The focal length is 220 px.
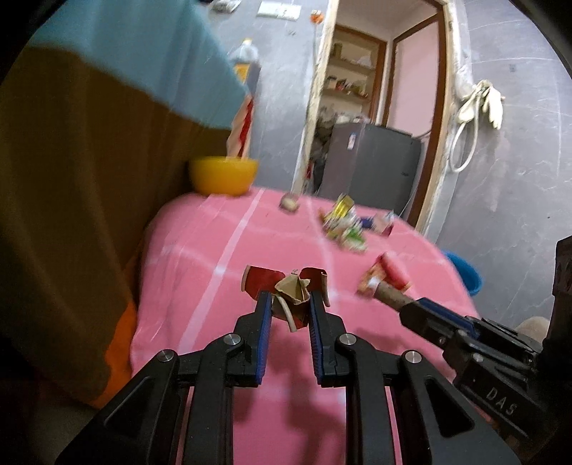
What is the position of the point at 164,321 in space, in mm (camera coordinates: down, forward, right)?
(62, 145, -96)

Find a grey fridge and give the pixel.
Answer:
(368, 161)

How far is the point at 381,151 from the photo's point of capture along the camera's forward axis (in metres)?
1.189

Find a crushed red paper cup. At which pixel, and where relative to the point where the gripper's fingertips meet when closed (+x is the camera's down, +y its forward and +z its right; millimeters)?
(286, 288), offset (-8, -7, 0)

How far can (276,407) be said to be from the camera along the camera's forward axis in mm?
101

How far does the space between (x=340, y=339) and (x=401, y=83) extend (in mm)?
2194

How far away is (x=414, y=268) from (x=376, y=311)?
122 mm

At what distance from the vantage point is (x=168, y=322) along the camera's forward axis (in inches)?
5.55

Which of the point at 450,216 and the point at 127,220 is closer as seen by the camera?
the point at 127,220

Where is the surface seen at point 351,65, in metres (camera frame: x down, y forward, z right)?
(-1.782, 1.636, 0.652)

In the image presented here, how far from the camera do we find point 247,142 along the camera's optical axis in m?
0.646

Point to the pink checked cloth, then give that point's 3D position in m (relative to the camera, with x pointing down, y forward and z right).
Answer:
(200,250), at (0.009, 0.205, -0.085)

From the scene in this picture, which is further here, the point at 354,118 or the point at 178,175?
the point at 354,118

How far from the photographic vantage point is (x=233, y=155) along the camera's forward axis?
0.578 meters

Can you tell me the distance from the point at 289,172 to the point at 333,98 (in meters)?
1.557

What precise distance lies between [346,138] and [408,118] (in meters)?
0.649

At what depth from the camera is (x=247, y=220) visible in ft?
0.987

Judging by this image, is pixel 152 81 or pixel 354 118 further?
pixel 354 118

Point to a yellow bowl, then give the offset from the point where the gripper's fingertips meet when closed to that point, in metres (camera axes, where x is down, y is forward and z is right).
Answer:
(223,175), offset (-0.145, 0.219, -0.106)

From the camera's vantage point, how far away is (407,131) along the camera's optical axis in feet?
4.586

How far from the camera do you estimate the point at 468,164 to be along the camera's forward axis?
2.591 ft
